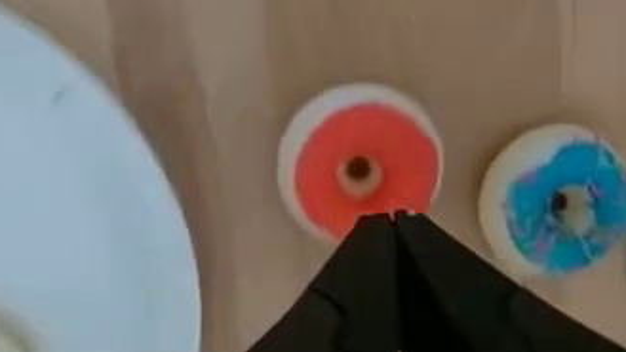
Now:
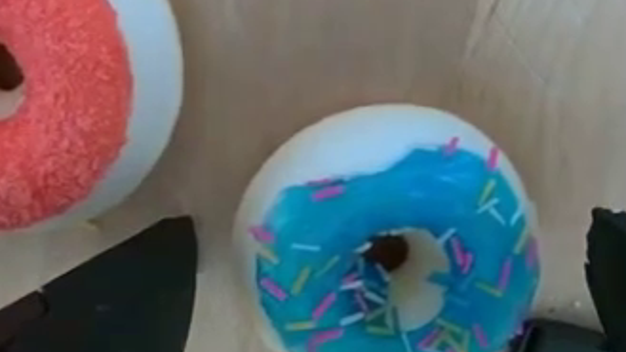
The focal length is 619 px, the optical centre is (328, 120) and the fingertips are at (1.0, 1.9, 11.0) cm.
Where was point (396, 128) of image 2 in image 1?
[549, 139]
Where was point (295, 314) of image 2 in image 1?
[526, 239]
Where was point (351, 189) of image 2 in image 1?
[539, 174]
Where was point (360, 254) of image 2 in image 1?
[549, 204]
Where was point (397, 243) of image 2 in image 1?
[560, 195]
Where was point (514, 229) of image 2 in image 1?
[618, 168]
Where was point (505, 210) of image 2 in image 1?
[610, 161]
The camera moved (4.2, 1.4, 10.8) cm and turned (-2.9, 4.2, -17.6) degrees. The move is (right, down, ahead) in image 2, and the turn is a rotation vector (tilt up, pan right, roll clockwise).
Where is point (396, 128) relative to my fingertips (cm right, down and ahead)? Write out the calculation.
Same point in image 1: (549, 139)
Lens distortion: small
Corrected for the turn = (549, 139) rotated by (2.9, -4.2, 17.6) degrees = (488, 166)
Shift in x = 488 − 396 = 92 px
Pixels from centre = 488 − 328 = 160 px
Depth = (focal length × move right − pixels from centre × move ahead) / shift = (619 × 4.2 − 160 × 10.8) / 92 = (2599.8 − 1728) / 92 = 871.8 / 92 = 9.5 cm
Right of the camera = (x − centre x) × depth / focal length = (396 − 328) × 9.5 / 619 = 1.0 cm
Down from the camera = (y − centre y) × depth / focal length = (128 − 120) × 9.5 / 619 = 0.1 cm
From the fingertips = (right, down, depth) − fingertips = (1.0, 0.1, 9.5) − (1.0, 1.9, 11.0) = (0.0, -1.8, -1.5) cm
Between the fingers? no
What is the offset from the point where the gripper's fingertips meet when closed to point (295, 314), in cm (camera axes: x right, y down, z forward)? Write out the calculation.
Same point in image 1: (526, 239)
Lens distortion: small
Corrected for the turn = (526, 239) rotated by (2.9, -4.2, 17.6) degrees = (437, 251)
Shift in x = 437 − 295 = 142 px
Pixels from centre = 437 − 328 = 109 px
Depth = (focal length × move right − pixels from centre × move ahead) / shift = (619 × 4.2 − 109 × 10.8) / 142 = (2599.8 − 1177.2) / 142 = 1422.6 / 142 = 10.0 cm
Right of the camera = (x − centre x) × depth / focal length = (295 − 328) × 10.0 / 619 = -0.5 cm
Down from the camera = (y − centre y) × depth / focal length = (314 − 120) × 10.0 / 619 = 3.1 cm
From the fingertips = (right, down, depth) − fingertips = (-0.5, 3.1, 10.0) − (1.0, 1.9, 11.0) = (-1.5, 1.2, -1.0) cm
Between the fingers? yes
